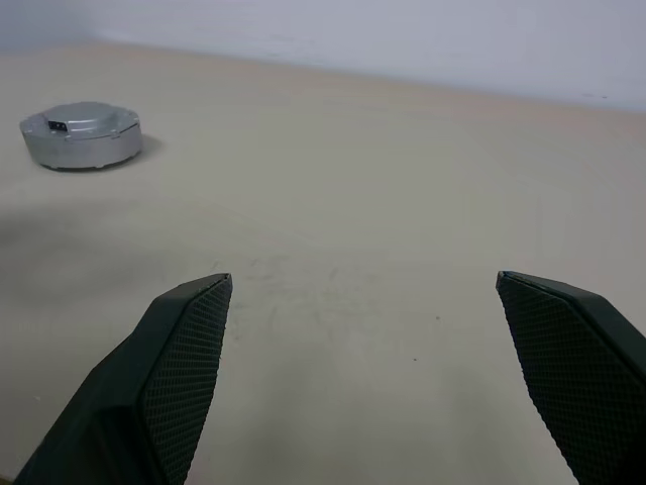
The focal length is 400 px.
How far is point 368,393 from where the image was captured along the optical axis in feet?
0.55

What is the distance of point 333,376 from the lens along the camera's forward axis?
0.18 meters

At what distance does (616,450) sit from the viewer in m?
0.06

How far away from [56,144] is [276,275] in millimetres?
223

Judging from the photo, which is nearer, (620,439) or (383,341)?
(620,439)

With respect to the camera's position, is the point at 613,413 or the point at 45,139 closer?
the point at 613,413

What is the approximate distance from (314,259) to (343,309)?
0.04m

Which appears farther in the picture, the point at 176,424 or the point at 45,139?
the point at 45,139

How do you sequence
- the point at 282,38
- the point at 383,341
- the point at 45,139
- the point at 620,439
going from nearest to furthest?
the point at 620,439 → the point at 383,341 → the point at 45,139 → the point at 282,38

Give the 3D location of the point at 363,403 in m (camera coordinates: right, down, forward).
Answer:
(0.019, 0.065, 0.162)

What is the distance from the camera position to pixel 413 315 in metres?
0.21

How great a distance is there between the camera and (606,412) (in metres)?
0.07

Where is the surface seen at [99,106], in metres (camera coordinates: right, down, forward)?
(-0.197, -0.123, 0.357)

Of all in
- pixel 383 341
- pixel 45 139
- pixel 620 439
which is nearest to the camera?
pixel 620 439

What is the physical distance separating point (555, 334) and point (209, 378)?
7.2 centimetres

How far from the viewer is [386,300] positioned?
0.726ft

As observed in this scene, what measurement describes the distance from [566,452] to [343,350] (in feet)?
0.40

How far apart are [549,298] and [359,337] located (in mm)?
126

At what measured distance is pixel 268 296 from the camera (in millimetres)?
220

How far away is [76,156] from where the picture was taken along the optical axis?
0.32 metres

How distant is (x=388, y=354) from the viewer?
0.621 ft

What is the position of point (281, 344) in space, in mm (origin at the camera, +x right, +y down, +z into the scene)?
(-18, 49, 193)
